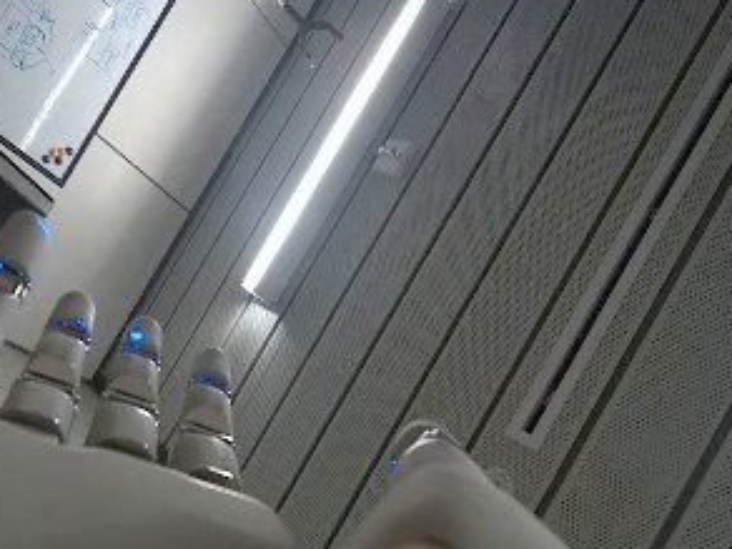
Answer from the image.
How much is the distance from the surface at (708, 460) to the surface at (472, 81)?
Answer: 1.18 meters
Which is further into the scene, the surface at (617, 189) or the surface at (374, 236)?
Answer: the surface at (374, 236)
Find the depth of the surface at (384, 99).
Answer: 2.00 meters
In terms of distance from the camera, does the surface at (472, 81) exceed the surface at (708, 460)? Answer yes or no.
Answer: yes
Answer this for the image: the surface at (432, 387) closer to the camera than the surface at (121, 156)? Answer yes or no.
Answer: yes
